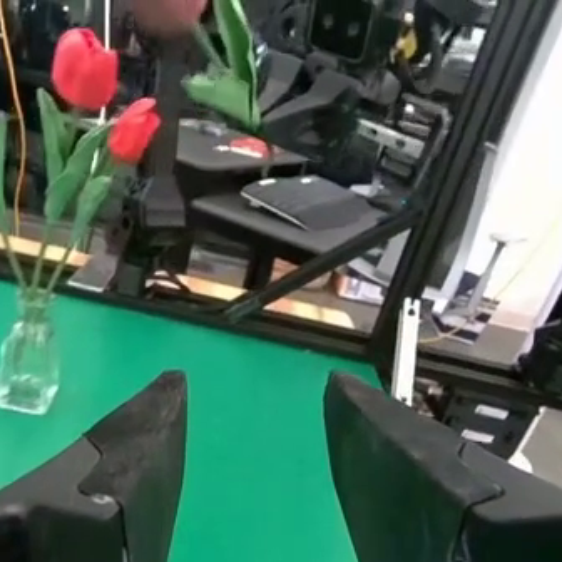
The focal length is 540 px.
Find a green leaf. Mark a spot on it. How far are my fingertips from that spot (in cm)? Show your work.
Where the fingertips would meet: at (256, 401), depth ≈ 11.0 cm
Green leaf: at (54, 126), depth ≈ 36.6 cm
Forward = object depth − fingertip depth = 36.6 − 11.0 = 25.6 cm
Right of the fingertips ≈ -11.3 cm
Down from the fingertips ≈ -14.1 cm
Distance = √(forward² + right² + down²) = √(25.6² + (-11.3)² + (-14.1)²) = 31.3 cm
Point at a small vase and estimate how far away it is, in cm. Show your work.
Pixel: (27, 373)
Edges: (2, 347), (58, 358)
Size in the image = √((58 − 2)² + (358 − 347)²) = 57 px
Actual size ≈ 5.1 cm
Depth = focal length × actual size ÷ size in the image = 540 × 5.1 ÷ 57 = 48.3 cm
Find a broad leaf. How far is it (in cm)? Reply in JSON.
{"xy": [218, 91], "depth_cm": 40.3}
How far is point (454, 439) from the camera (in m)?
0.077
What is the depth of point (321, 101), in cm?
35.0
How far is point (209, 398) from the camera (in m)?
0.601
